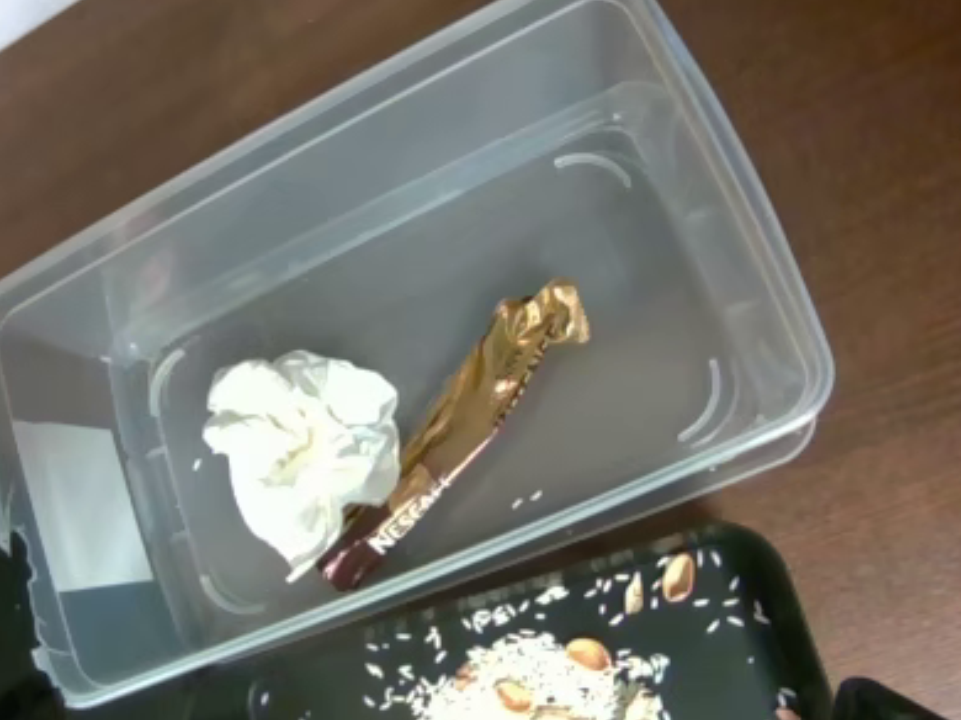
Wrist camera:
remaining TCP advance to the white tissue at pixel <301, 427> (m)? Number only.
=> 0.249
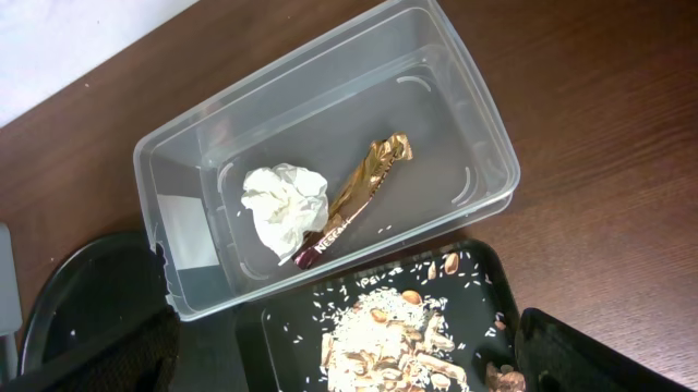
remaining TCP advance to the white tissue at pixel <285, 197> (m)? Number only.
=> 0.249
